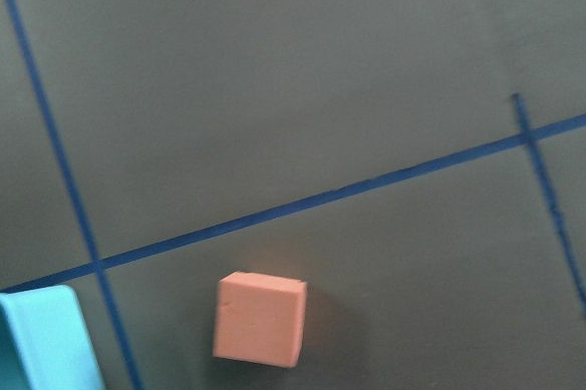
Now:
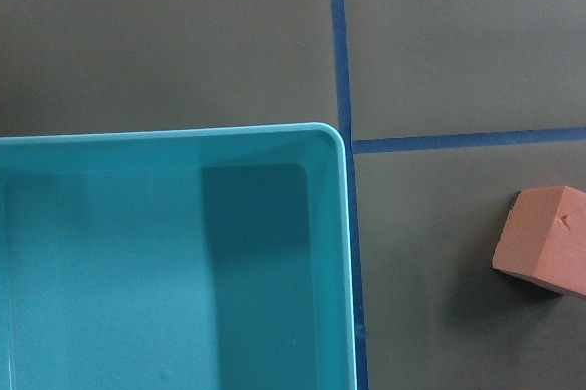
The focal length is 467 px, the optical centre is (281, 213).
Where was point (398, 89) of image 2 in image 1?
[126, 211]
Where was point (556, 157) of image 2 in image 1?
[265, 234]
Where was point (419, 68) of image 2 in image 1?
[138, 190]
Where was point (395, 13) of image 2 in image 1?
[109, 152]
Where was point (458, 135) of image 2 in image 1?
[181, 236]
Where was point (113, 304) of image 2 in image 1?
out of view
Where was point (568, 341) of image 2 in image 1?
[313, 382]
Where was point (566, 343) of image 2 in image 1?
[312, 383]
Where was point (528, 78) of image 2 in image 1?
[225, 175]
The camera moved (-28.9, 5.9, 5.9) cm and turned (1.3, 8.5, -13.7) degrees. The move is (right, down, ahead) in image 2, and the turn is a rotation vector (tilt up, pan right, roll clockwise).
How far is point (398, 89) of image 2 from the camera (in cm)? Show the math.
Same point in image 1: (126, 211)
Lens distortion: small
Corrected for the turn = (126, 211) rotated by (-1.3, -8.5, 13.7) degrees = (49, 174)
Parallax in x = 49 - 398 = -349 px
Pixels from centre = 49 - 281 = -232 px
Depth = (focal length * move right - pixels from centre * move ahead) / parallax = (467 * (-28.9) - (-232) * 5.9) / (-349) = (-13496.3 - (-1368.8)) / (-349) = -12127.5 / (-349) = 34.7 cm
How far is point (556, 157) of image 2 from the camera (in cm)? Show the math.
Same point in image 1: (265, 234)
Lens distortion: small
Corrected for the turn = (265, 234) rotated by (-1.3, -8.5, 13.7) degrees = (189, 232)
Parallax in x = 189 - 556 = -367 px
Pixels from centre = 189 - 281 = -92 px
Depth = (focal length * move right - pixels from centre * move ahead) / parallax = (467 * (-28.9) - (-92) * 5.9) / (-367) = (-13496.3 - (-542.8)) / (-367) = -12953.5 / (-367) = 35.3 cm
